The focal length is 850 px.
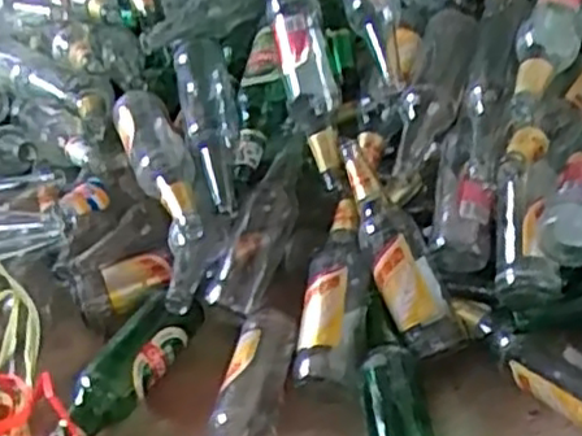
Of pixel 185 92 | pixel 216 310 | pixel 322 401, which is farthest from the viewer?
pixel 185 92

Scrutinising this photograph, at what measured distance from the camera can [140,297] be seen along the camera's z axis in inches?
40.80

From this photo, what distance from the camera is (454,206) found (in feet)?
3.26

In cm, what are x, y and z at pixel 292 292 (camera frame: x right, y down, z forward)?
(0.3, 9.4, 107.8)

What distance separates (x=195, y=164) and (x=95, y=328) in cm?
23.6

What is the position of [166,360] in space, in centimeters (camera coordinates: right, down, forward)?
(-14.1, 16.2, 97.4)

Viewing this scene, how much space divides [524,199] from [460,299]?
14.1 centimetres

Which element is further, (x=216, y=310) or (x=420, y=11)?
(x=420, y=11)

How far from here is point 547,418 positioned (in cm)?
90.2

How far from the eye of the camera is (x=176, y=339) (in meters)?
0.99

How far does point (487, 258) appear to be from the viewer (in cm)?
100.3

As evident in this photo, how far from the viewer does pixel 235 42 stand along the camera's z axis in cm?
123.1

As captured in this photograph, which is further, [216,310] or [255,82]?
[255,82]

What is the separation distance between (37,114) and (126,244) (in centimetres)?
28.5

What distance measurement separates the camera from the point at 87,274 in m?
1.05

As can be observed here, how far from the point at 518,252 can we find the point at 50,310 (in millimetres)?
602

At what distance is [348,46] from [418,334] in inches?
16.08

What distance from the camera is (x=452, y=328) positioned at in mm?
953

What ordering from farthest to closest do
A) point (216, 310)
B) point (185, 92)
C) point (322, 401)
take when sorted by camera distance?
point (185, 92), point (216, 310), point (322, 401)

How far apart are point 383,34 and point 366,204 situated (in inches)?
9.97

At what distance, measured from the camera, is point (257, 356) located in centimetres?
94.1

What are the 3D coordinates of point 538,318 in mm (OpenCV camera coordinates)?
(265, 108, 908)

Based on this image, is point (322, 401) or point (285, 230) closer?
point (322, 401)
